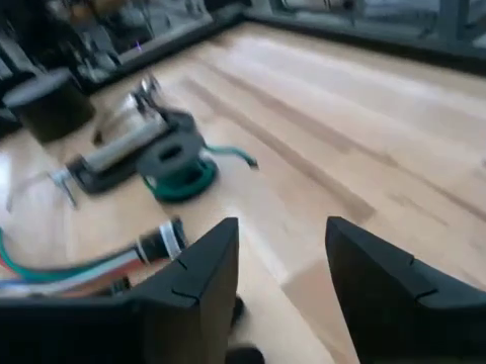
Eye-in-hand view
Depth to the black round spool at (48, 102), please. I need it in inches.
The estimated depth of the black round spool at (48, 102) from the camera is 18.5 in.
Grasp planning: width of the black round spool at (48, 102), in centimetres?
The physical width of the black round spool at (48, 102) comes out to 9.1 cm.
